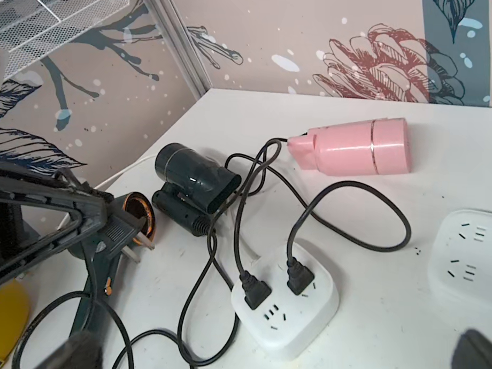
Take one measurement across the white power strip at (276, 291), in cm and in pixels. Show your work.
Real size ≈ 10.0 cm
Opposite edges: (251, 266), (318, 333)
Apparent size = sqrt((318 - 251)^2 + (333 - 266)^2) = 95 px
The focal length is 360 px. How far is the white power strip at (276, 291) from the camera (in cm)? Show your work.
Depth = focal length * real size / apparent size = 360 * 10.0 / 95 = 37.9 cm
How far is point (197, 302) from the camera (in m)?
0.444
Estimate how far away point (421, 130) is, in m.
0.529
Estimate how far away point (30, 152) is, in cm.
66.1
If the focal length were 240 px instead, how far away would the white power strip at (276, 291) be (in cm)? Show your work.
Depth = focal length * real size / apparent size = 240 * 10.0 / 95 = 25.3 cm
